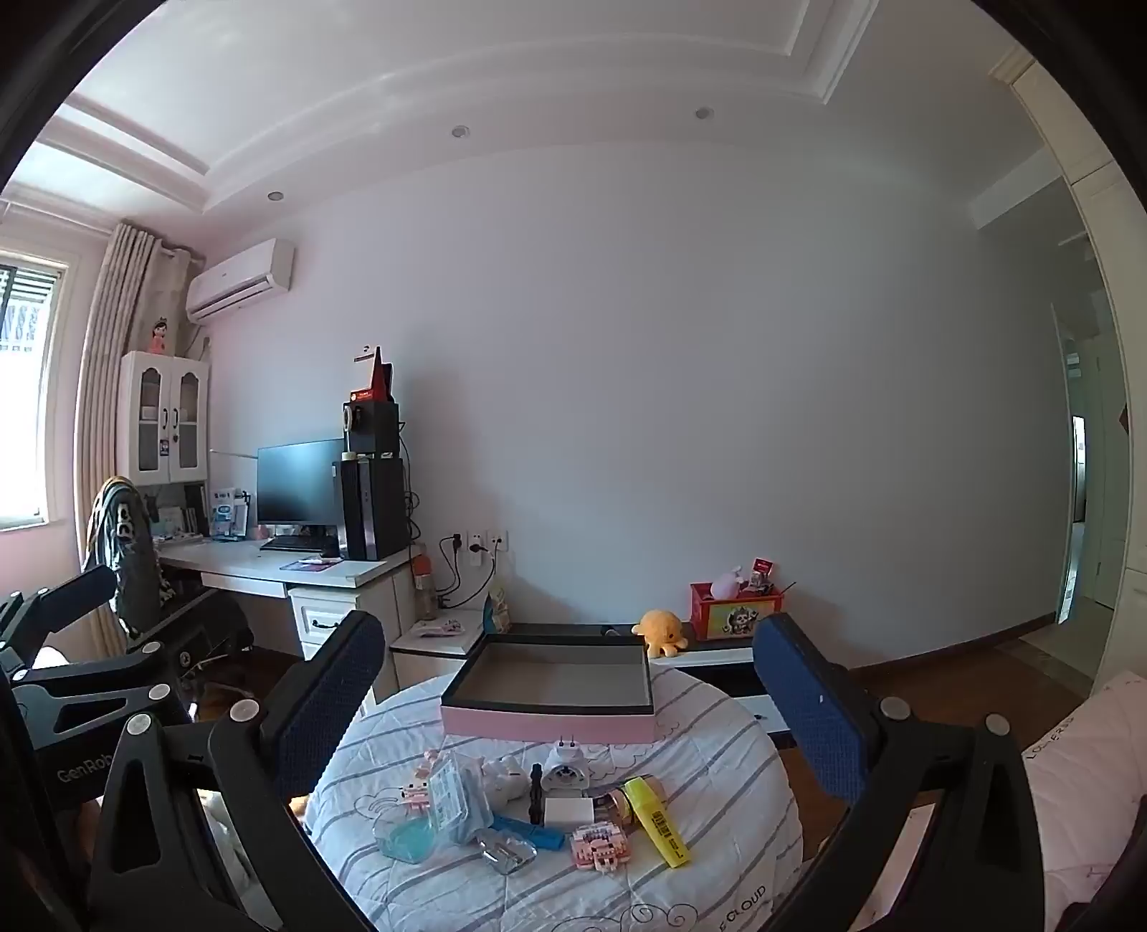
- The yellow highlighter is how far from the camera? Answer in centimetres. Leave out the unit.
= 32.4
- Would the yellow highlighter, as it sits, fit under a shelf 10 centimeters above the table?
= Yes.
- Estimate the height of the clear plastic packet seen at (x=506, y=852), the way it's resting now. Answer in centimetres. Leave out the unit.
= 1.8
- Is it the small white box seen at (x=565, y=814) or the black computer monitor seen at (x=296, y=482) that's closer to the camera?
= small white box
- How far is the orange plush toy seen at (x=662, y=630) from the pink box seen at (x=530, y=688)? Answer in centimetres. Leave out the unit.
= 87.9
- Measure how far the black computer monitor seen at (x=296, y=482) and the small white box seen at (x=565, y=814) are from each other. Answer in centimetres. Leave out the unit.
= 182.7
